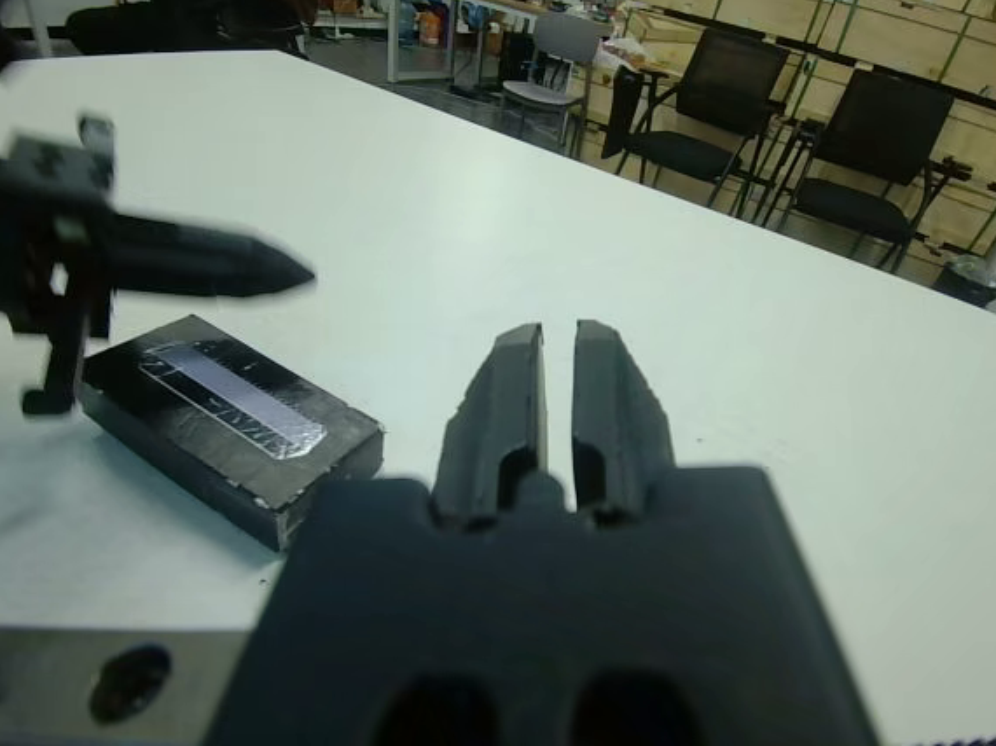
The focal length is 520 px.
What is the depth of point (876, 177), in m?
2.330
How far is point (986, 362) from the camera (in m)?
0.447
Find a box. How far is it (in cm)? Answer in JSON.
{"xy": [249, 435], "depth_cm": 20.3}
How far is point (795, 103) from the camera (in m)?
2.463
